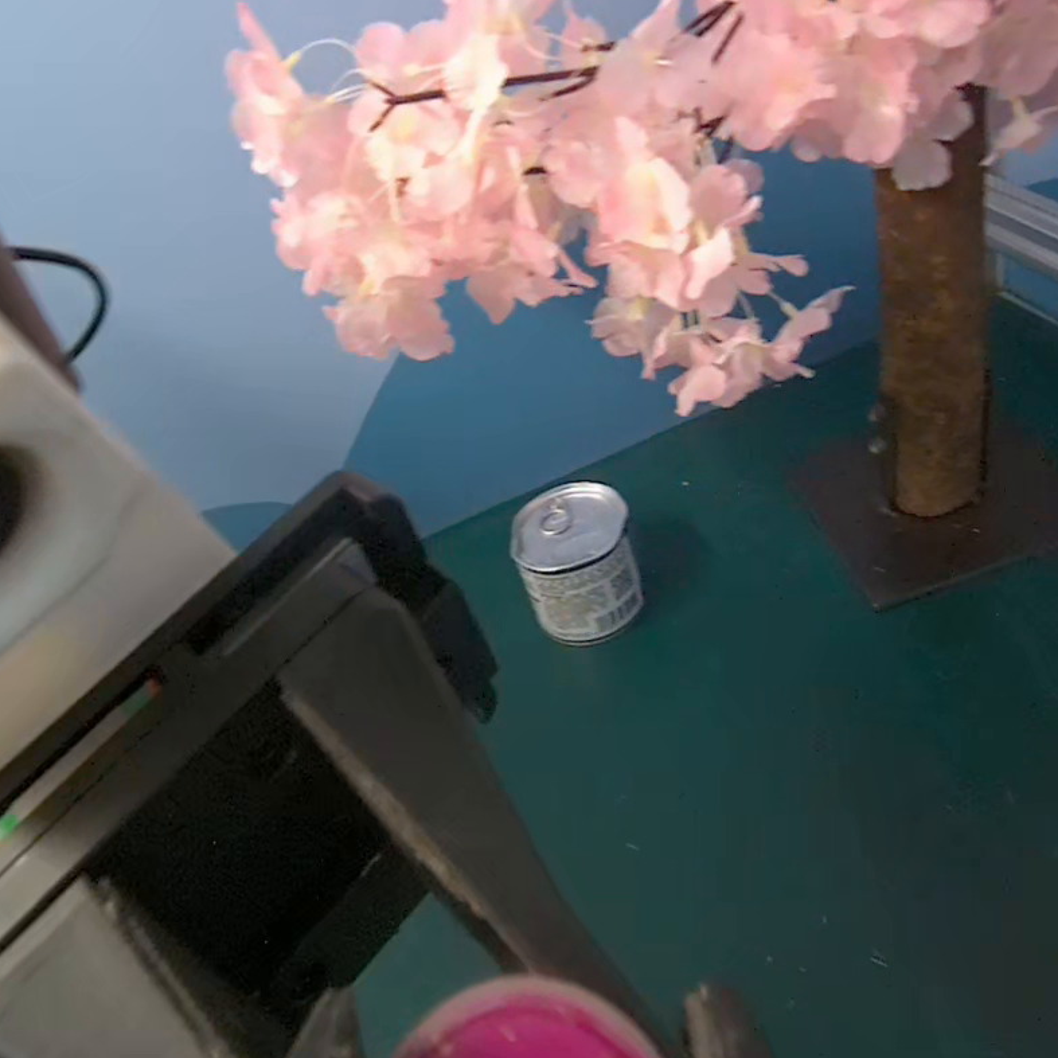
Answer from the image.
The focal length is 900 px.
viewer distance to the tin can @ x=573, y=546 (centimetres): 55.2
the tin can @ x=573, y=546 aperture needed (centimetres): 6.8
